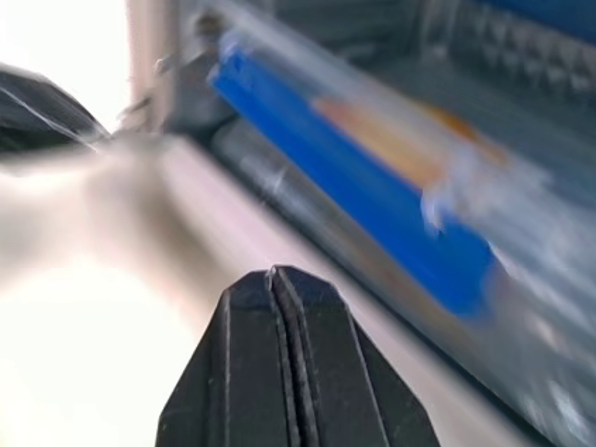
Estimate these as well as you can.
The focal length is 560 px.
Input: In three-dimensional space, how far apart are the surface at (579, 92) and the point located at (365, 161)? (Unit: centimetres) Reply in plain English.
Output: As the crow flies, the surface at (579, 92) to the point located at (365, 161) is 19.9 cm.
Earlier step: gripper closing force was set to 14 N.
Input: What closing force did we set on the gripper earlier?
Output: 14 N
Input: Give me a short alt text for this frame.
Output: Blurry wrist-camera view of a dark gripper tip in front of a slanted blue strip and a bright pale surface.
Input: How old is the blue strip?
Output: Can't tell the blue strip's age from a photo.
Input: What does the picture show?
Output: A black gripper tip pokes up from the bottom edge, with a motion-blurred background of a diagonal blue strip, an orange patch, grey shapes and an overexposed white area.
